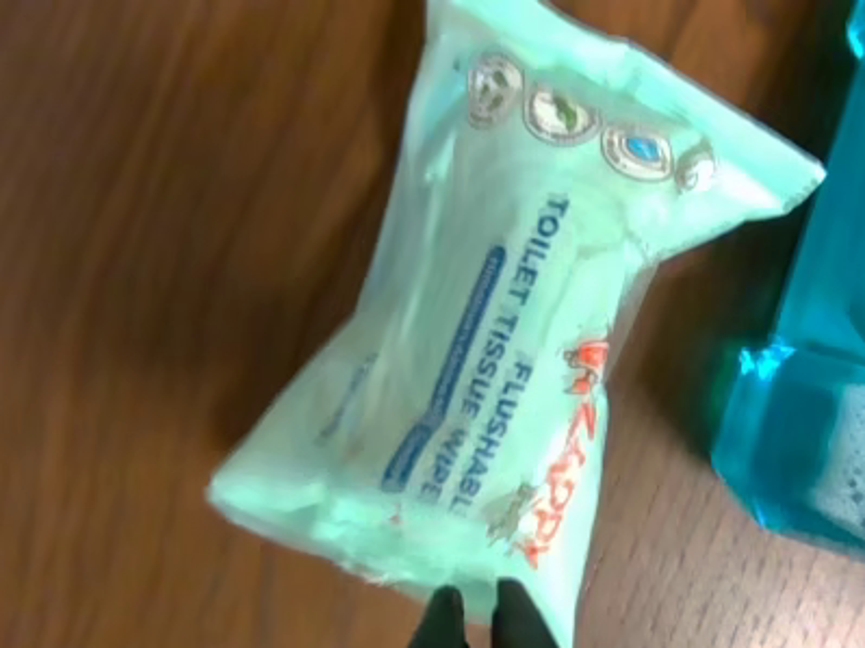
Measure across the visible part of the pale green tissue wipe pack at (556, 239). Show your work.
Physical size ≈ 11.3 cm
Opposite edges: (400, 587), (642, 50)
Size in the image = √((642 − 400)² + (587 − 50)²) = 589 px
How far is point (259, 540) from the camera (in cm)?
17.2
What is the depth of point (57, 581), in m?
0.173
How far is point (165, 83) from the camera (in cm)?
16.4
